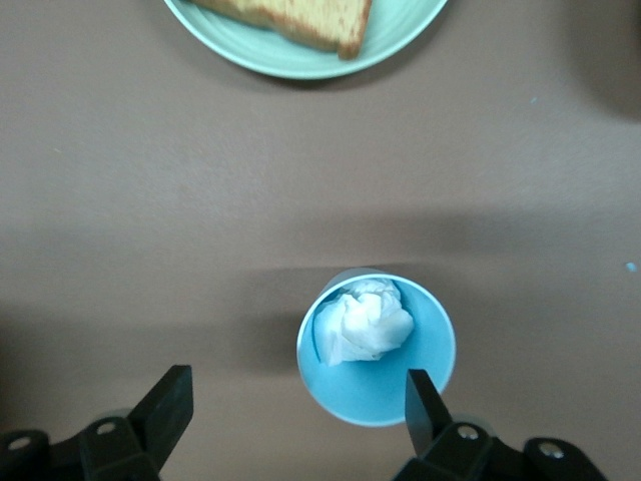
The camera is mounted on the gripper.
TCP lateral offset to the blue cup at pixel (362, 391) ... 3.1cm to the right
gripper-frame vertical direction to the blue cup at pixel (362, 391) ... down
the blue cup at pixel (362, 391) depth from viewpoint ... 21.3cm
